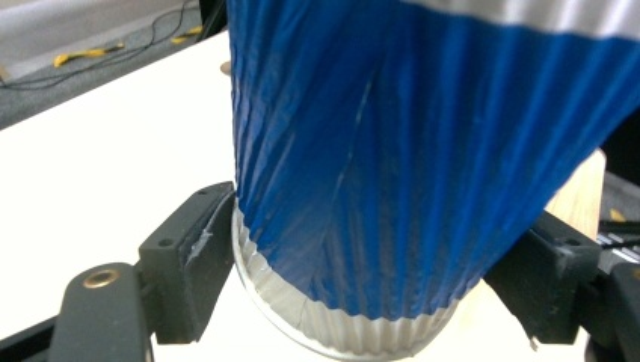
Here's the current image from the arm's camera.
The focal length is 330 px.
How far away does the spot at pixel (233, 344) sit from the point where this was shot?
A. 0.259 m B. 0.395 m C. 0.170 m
A
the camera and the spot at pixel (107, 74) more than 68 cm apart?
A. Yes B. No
A
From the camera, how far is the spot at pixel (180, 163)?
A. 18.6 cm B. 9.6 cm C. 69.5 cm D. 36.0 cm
D
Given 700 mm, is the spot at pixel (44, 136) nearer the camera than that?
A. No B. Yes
B
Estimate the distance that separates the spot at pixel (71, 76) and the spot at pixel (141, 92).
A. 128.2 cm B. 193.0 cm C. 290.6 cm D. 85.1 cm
A
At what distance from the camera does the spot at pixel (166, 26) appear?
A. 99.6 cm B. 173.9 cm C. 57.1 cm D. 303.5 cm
B
